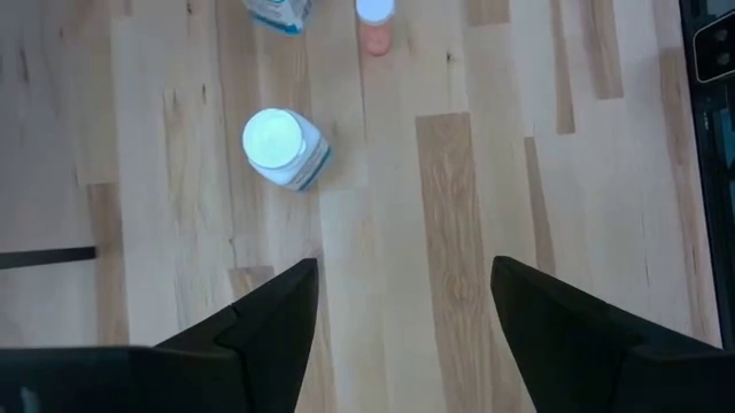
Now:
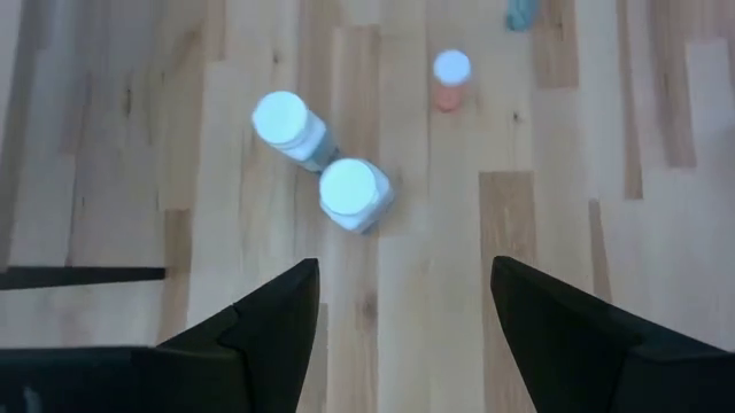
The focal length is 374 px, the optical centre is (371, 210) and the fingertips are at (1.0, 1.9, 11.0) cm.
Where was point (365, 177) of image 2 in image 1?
[294, 130]
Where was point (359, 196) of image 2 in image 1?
[290, 151]
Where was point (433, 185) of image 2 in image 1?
[370, 134]
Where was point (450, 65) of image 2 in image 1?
[373, 5]
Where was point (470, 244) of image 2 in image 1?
[411, 192]
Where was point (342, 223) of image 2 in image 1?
[277, 180]
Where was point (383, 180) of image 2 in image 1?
[313, 132]
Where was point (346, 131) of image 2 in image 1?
[274, 82]
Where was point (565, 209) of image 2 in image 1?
[502, 148]
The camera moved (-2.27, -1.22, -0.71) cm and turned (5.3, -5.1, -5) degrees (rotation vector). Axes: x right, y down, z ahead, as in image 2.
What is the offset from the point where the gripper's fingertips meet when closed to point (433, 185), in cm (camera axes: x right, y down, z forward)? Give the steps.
Same point in image 1: (370, 134)
Lens distortion: small
With the camera's turn undone = (370, 134) rotated by (-5.3, 5.1, 5) degrees = (408, 171)
Disparity in x = 408 - 433 = -25 px
Pixels from centre = 408 - 371 = 37 px
Depth = (focal length * move right - pixels from centre * move ahead) / disparity = (374 * (-2.27) - 37 * (-0.71)) / (-25) = (-848.98 - (-26.27)) / (-25) = -822.71 / (-25) = 32.9 cm
Right of the camera = (x - centre x) * depth / focal length = (433 - 371) * 32.9 / 374 = 5.5 cm
Down from the camera = (y - centre y) * depth / focal length = (185 - 210) * 32.9 / 374 = -2.2 cm
From the fingertips = (right, down, depth) - fingertips = (5.5, -2.2, 32.9) - (1.0, 1.9, 11.0) = (4.5, -4.1, 21.9) cm
Between the fingers? no
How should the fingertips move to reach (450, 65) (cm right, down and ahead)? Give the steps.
Same point in image 1: (373, 5)
Lens distortion: small
With the camera's turn undone = (373, 5) rotated by (-5.3, 5.1, 5) degrees = (421, 49)
Disparity in x = 421 - 450 = -29 px
Pixels from centre = 421 - 371 = 50 px
Depth = (focal length * move right - pixels from centre * move ahead) / disparity = (374 * (-2.27) - 50 * (-0.71)) / (-29) = (-848.98 - (-35.5)) / (-29) = -813.48 / (-29) = 28.1 cm
Right of the camera = (x - centre x) * depth / focal length = (450 - 371) * 28.1 / 374 = 5.9 cm
Down from the camera = (y - centre y) * depth / focal length = (65 - 210) * 28.1 / 374 = -10.9 cm
From the fingertips = (right, down, depth) - fingertips = (5.9, -10.9, 28.1) - (1.0, 1.9, 11.0) = (4.9, -12.8, 17.1) cm
Between the fingers? no
